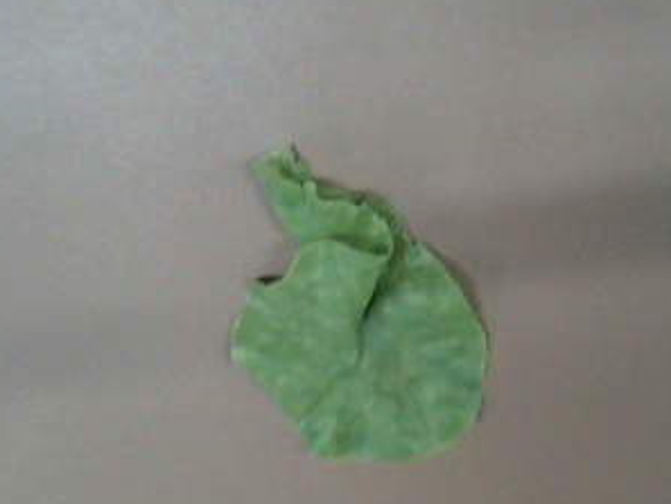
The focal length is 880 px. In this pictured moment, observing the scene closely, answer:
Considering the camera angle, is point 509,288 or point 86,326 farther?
point 86,326

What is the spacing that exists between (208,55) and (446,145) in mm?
104

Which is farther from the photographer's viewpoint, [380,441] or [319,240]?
[380,441]

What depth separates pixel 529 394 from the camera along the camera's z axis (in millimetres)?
389

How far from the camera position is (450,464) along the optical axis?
403 millimetres

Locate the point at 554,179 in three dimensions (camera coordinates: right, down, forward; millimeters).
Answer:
(92, -30, 362)

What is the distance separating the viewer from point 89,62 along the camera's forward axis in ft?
1.214

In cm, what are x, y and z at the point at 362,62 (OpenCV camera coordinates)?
(1.1, -7.7, 35.8)

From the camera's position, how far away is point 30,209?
391 mm

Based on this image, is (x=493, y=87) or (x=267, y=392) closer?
(x=493, y=87)

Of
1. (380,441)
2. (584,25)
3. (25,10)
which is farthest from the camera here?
(380,441)

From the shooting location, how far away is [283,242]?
0.383 m

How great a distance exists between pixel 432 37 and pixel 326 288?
111 mm

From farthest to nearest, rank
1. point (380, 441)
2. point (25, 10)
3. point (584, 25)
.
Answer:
point (380, 441) > point (25, 10) > point (584, 25)

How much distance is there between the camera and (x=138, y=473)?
42.1 centimetres

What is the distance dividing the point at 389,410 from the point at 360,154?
11.6 centimetres

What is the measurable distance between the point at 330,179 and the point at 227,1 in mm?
83

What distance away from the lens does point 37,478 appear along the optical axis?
0.428 meters

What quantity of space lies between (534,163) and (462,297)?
63 mm

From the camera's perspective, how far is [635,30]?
0.342 metres

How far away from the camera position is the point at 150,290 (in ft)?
1.297

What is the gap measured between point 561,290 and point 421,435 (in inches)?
3.60

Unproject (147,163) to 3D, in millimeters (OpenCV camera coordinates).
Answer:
(-80, -37, 379)
